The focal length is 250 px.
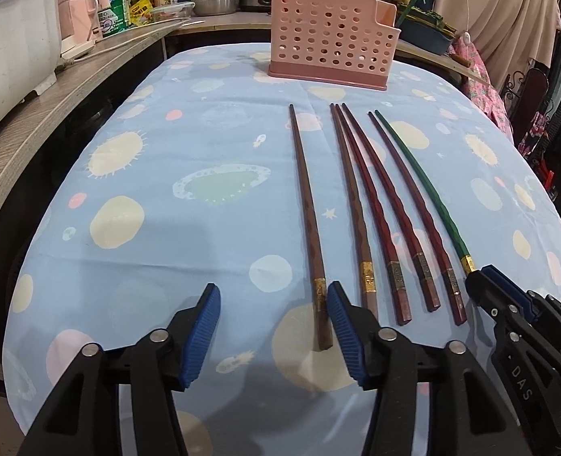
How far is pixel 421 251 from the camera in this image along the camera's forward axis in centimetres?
15.3

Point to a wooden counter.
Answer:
(17, 130)

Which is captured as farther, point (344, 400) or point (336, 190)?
point (336, 190)

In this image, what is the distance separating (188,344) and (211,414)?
57 millimetres

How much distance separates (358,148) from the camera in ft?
0.697

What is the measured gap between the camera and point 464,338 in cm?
11.9

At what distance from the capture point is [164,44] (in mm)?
475

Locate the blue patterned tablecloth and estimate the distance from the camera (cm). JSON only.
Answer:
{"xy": [199, 153], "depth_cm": 20.0}

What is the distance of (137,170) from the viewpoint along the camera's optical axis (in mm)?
186

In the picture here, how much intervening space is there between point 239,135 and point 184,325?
18.1 centimetres

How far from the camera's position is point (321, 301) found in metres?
0.133

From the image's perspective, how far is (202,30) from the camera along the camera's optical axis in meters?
0.470

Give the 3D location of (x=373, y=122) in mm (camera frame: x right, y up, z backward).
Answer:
(106, 118, -249)

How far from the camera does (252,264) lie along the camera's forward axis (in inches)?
5.72

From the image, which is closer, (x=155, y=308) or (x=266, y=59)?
(x=155, y=308)

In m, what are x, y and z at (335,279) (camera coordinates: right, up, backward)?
(0.032, -0.030, -0.142)

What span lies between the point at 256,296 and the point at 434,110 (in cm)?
37.5

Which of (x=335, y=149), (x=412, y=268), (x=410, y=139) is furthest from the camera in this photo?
(x=410, y=139)

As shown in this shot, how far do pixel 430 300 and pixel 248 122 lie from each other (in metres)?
0.220
